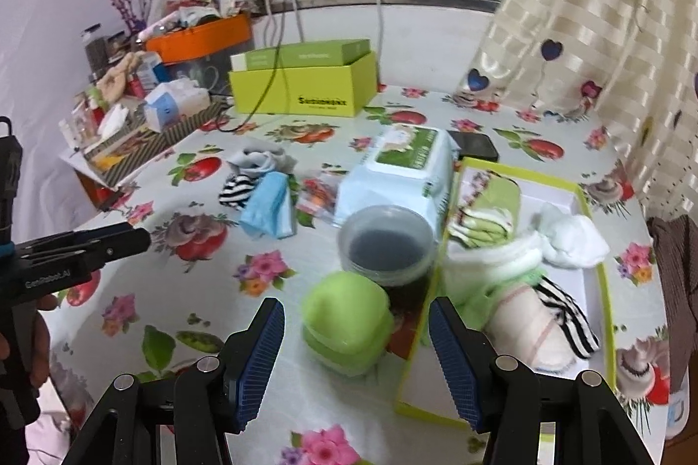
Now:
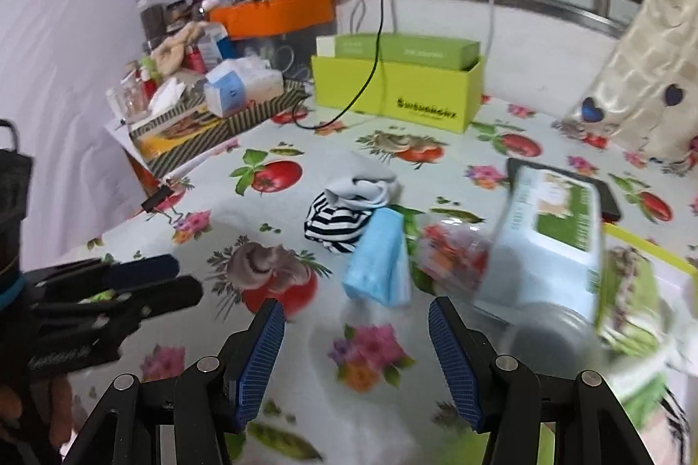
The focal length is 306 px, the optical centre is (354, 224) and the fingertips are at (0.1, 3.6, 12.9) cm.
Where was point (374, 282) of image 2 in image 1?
[261, 217]
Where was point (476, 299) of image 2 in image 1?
[335, 217]
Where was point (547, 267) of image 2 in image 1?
[389, 185]
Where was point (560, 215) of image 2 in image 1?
[402, 149]
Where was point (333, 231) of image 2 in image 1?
[236, 193]
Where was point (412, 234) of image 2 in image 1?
[298, 190]
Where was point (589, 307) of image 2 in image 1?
[426, 208]
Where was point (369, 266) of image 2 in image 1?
[256, 207]
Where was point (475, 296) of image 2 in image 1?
[335, 216]
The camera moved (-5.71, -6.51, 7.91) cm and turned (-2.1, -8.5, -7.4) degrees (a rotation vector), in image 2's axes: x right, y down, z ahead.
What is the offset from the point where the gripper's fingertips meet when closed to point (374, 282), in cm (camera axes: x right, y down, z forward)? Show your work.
Same point in image 1: (261, 217)
Lens distortion: small
With the camera's turn undone = (261, 217) rotated by (2.1, 8.5, 7.4) degrees = (311, 197)
Shift in y = 197 - 282 = -85 px
Pixels from centre = 197 - 224 = -27 px
Depth = (focal length * move down - pixels from centre * move ahead) / shift = (306 * (-6.51) - (-27) * 7.91) / (-85) = (-1992.06 - (-213.57)) / (-85) = -1778.49 / (-85) = 20.9 cm
Right of the camera = (x - centre x) * depth / focal length = (374 - 354) * 20.9 / 306 = 1.4 cm
Down from the camera = (y - centre y) * depth / focal length = (282 - 224) * 20.9 / 306 = 4.0 cm
From the fingertips = (right, down, depth) - fingertips = (1.4, 4.0, 20.9) - (0.1, 3.6, 12.9) = (1.3, 0.4, 8.0) cm
Between the fingers? no
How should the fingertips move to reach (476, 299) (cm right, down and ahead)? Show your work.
Same point in image 1: (335, 217)
Lens distortion: too large to triangulate
Estimated depth ≈ 18.7 cm
Right of the camera ≈ 8.1 cm
Down from the camera ≈ 5.0 cm
From the fingertips = (right, down, depth) - fingertips = (8.1, 5.0, 18.7) - (0.1, 3.6, 12.9) = (8.0, 1.4, 5.8) cm
Between the fingers? no
